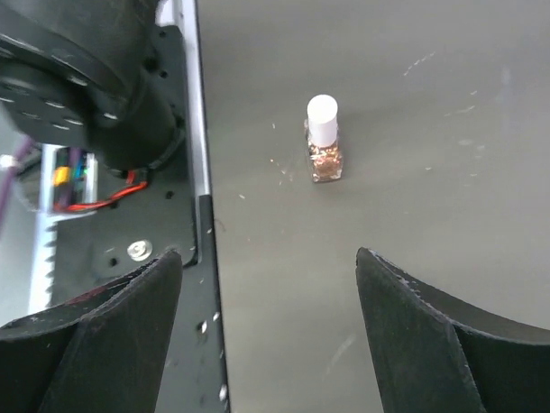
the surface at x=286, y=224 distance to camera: 23 centimetres.
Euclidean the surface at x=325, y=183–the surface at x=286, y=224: 4 centimetres.
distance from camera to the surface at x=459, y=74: 25 centimetres.
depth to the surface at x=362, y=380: 20 centimetres.
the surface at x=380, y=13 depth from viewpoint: 28 centimetres.
